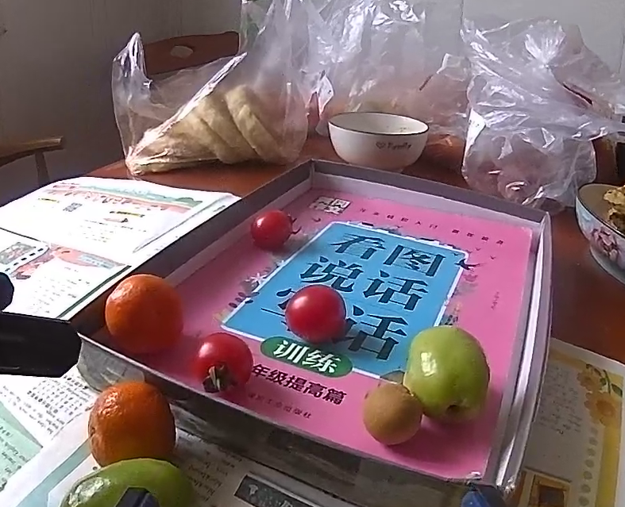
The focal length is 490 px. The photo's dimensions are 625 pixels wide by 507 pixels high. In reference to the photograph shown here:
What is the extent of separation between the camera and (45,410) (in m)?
0.225

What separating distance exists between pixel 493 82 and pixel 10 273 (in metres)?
0.500

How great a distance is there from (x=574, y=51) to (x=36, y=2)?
114.7cm

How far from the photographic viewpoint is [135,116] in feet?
1.818

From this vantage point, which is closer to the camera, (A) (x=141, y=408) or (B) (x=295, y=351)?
(A) (x=141, y=408)

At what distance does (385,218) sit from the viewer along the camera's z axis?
41.9cm

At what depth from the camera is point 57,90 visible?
1103mm

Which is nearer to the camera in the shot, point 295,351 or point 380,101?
point 295,351

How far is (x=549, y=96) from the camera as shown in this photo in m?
0.431

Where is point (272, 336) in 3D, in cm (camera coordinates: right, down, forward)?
(-2.2, 4.6, 26.9)

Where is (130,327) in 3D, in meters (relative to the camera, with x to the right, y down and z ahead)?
(-0.091, 0.034, 0.232)

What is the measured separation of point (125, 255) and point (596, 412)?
35.4 cm

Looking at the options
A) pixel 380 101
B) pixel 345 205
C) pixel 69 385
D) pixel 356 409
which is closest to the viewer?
pixel 356 409

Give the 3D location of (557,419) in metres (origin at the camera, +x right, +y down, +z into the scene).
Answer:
(0.133, 0.083, 0.228)

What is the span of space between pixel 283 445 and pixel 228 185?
0.377m

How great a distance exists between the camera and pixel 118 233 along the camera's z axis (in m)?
0.418

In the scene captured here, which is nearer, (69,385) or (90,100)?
(69,385)

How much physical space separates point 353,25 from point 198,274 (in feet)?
1.264

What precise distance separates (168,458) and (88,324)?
0.320ft

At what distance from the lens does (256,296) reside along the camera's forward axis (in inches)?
12.01

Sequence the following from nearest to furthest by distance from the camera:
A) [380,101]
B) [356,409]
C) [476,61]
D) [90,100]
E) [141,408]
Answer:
[141,408], [356,409], [476,61], [380,101], [90,100]

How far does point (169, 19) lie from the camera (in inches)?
54.15

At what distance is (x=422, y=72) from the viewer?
0.557 metres
